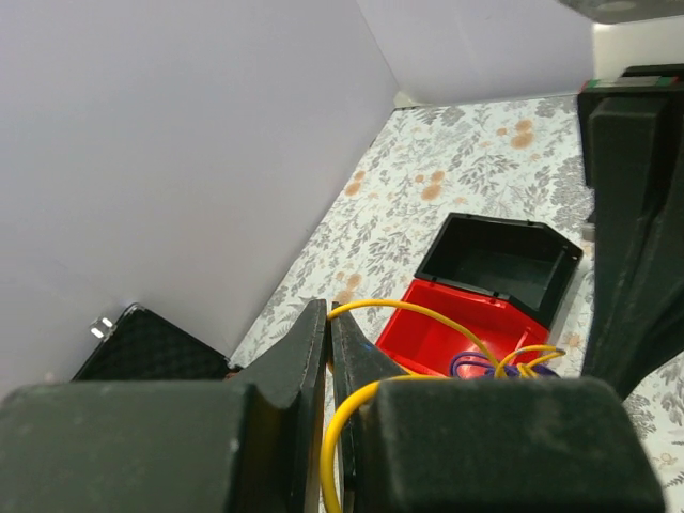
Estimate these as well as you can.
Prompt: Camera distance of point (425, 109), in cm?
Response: approximately 96.0 centimetres

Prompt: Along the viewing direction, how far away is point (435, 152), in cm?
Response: approximately 85.5 centimetres

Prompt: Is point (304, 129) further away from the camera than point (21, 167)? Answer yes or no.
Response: yes

